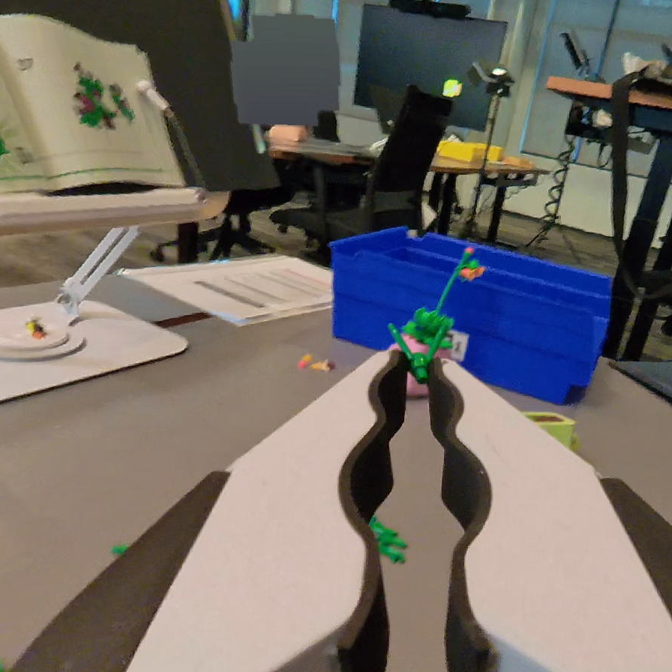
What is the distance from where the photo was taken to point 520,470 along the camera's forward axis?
9.0cm

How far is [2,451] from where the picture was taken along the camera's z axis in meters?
0.413

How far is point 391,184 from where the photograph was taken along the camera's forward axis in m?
2.559

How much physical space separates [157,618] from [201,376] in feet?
1.605

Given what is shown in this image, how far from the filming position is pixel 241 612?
71 mm

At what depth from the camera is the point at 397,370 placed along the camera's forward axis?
12.7 cm

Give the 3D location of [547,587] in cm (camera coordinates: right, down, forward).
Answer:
(2.7, 3.2, 6.9)

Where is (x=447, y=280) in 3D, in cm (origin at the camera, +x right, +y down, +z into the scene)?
(11.5, -5.2, 59.6)

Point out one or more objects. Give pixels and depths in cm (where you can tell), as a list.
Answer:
- blue bin [519,312]: 57.1 cm
- half-built plant [429,323]

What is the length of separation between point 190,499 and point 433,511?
0.323 metres

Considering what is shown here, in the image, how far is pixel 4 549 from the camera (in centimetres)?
32.7

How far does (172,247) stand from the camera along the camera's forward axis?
361.0 cm

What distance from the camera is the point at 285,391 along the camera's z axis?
543 millimetres
